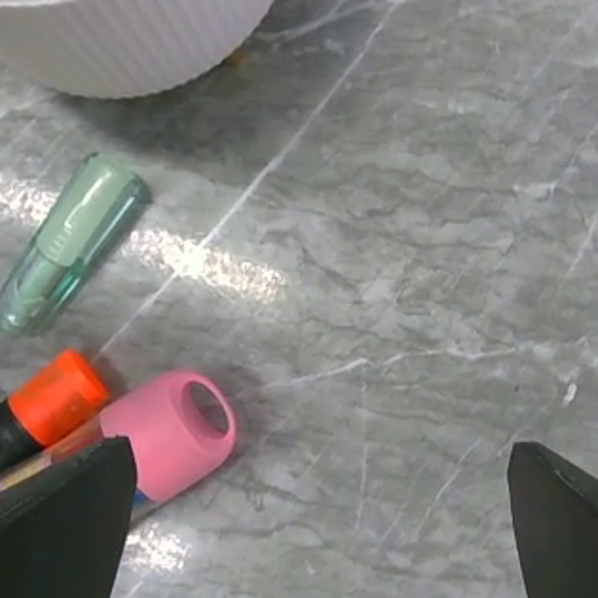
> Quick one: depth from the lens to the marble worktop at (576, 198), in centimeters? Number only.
30.4
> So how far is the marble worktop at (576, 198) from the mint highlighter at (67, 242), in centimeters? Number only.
20.9
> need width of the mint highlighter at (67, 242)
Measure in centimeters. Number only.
2.7
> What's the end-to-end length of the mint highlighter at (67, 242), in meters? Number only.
0.084
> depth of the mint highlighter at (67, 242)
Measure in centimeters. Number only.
30.5
